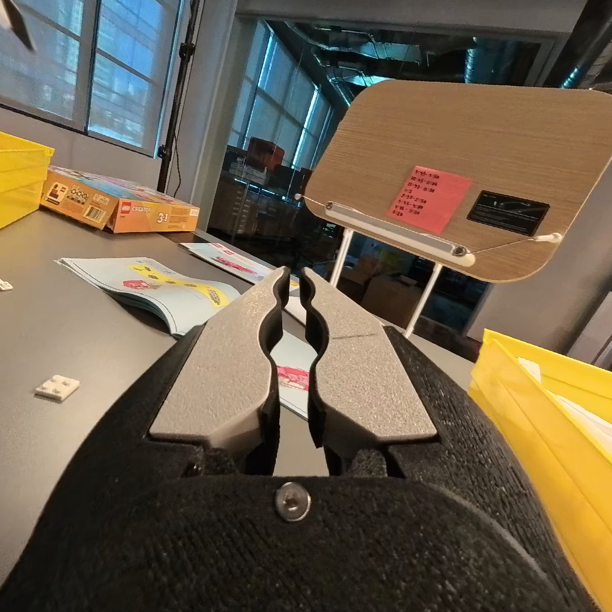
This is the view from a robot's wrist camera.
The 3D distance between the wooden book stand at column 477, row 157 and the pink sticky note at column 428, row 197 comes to 0.072 m.
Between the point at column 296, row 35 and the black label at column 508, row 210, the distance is 4.773 m.
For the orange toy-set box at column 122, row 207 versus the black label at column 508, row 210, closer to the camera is the black label.
